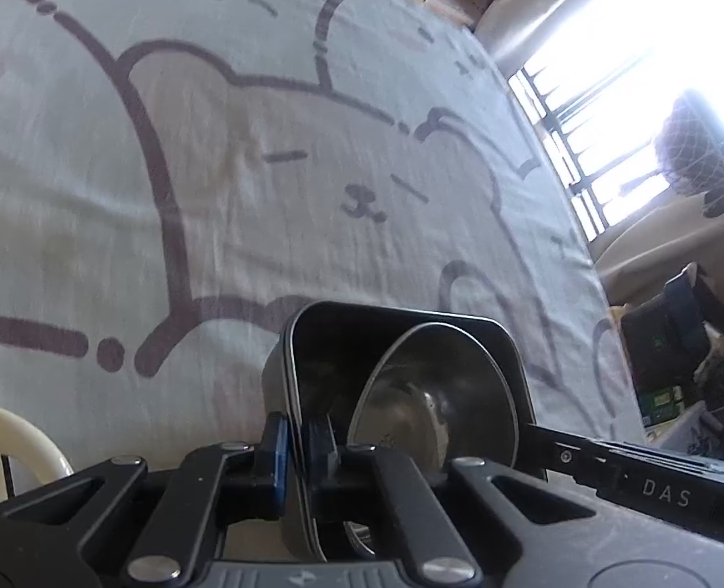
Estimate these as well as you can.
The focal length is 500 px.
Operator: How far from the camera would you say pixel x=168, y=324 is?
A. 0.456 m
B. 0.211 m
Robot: B
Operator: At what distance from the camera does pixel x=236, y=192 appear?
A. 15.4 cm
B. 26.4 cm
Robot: B
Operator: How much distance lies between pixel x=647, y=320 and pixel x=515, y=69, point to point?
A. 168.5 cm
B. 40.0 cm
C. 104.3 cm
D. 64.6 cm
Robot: A
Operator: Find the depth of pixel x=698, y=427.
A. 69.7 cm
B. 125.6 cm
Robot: B
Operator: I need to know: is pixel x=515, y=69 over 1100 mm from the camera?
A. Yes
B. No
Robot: A
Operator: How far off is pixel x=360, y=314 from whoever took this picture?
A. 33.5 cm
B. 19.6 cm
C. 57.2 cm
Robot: B
